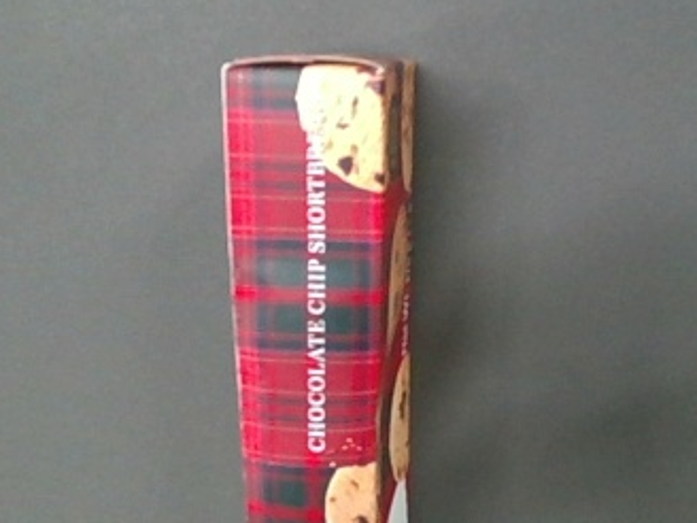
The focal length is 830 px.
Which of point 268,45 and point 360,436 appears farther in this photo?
point 268,45

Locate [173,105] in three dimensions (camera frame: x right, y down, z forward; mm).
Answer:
(-61, -55, 300)

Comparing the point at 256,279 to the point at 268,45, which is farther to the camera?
the point at 268,45

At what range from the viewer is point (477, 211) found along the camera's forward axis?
294 millimetres

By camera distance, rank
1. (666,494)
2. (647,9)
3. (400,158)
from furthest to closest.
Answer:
(666,494)
(647,9)
(400,158)

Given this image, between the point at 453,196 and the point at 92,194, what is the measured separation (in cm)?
13.0

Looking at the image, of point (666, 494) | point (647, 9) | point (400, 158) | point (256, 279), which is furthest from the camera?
point (666, 494)

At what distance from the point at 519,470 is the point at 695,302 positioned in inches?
3.67

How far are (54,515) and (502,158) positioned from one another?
22.7cm

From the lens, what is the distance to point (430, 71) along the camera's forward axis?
285 millimetres

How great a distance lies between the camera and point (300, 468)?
21.8 cm

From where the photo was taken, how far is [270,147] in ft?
0.665

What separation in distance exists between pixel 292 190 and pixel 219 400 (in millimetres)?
143

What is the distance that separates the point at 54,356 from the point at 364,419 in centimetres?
16.1

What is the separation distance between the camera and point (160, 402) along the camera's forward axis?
1.071 feet

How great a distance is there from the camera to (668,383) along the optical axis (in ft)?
0.980

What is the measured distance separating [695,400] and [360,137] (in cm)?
18.2

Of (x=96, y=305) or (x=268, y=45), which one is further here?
(x=96, y=305)

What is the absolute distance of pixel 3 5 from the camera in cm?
30.0

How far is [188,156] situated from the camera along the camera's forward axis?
304 millimetres

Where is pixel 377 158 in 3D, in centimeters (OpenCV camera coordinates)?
(0.7, -2.5, 20.1)

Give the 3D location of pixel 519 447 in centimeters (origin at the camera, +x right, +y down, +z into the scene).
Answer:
(6.6, 7.2, 31.2)

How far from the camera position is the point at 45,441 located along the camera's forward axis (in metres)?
0.336
